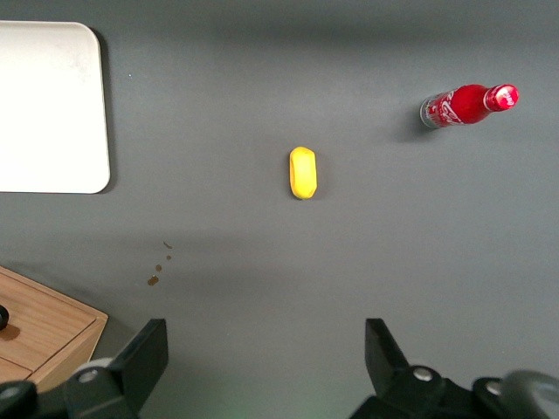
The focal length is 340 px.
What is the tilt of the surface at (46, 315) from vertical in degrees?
0
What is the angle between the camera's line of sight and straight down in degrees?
11
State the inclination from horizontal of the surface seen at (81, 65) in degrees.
0
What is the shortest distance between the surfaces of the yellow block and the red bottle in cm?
17.4
